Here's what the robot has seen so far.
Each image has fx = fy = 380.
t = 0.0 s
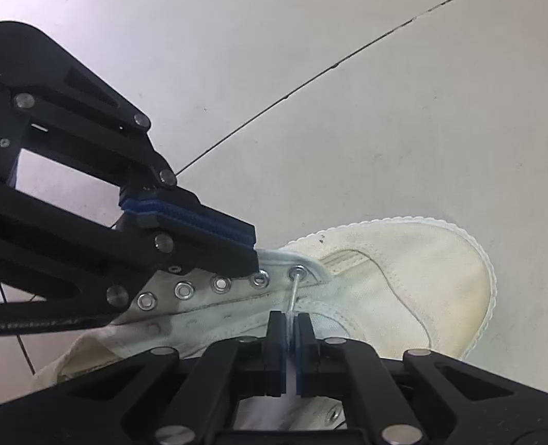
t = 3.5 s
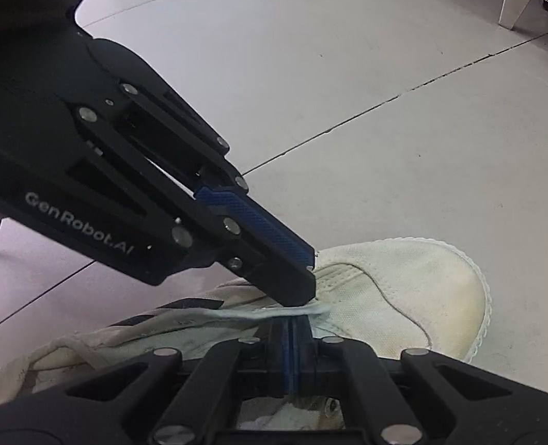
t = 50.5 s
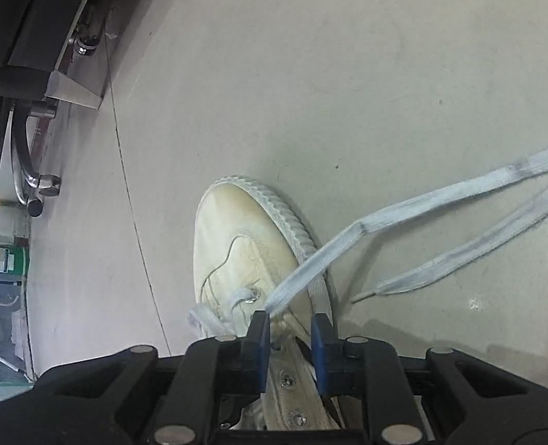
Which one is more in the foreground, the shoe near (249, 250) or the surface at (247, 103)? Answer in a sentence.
Between the surface at (247, 103) and the shoe near (249, 250), the nearer to the camera turns out to be the shoe near (249, 250).
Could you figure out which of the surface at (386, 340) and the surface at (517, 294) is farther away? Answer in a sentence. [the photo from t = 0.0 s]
From the camera's viewpoint, the farther of the surface at (386, 340) and the surface at (517, 294) is the surface at (517, 294).
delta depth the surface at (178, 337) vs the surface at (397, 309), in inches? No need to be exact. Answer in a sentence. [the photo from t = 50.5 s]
The camera's distance to the surface at (178, 337) is greater than its distance to the surface at (397, 309) by 6 inches.
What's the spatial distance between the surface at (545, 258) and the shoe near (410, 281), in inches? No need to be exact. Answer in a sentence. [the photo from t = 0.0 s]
The 3D distance between the surface at (545, 258) and the shoe near (410, 281) comes to 4 inches.
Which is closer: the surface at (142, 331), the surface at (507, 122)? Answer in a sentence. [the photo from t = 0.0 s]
Of the surface at (142, 331) and the surface at (507, 122), nearest the camera position is the surface at (142, 331).
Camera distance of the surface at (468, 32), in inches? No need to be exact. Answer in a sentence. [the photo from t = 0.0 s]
Measured from the camera, the surface at (468, 32) is 10 inches away.
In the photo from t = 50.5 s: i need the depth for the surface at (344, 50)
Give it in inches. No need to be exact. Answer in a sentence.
The z-distance from the camera to the surface at (344, 50) is 9 inches.
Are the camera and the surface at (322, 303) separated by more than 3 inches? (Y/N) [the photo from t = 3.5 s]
Y.
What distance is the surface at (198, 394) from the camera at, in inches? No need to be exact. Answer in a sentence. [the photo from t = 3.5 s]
The surface at (198, 394) sits 3 inches from the camera.
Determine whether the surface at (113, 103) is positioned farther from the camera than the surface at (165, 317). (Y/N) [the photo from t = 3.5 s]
N.
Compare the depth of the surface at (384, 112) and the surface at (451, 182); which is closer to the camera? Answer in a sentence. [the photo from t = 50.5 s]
Between the surface at (384, 112) and the surface at (451, 182), the one that comes first in depth is the surface at (451, 182).
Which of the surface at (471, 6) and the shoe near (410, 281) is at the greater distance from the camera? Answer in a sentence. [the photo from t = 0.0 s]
Of the surface at (471, 6) and the shoe near (410, 281), the camera is farther from the surface at (471, 6).
